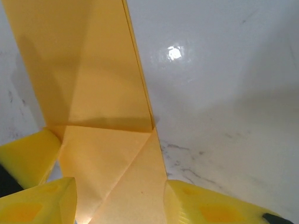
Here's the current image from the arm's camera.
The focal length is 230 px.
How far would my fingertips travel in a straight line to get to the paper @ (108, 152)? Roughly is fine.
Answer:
Approx. 0.04 meters.
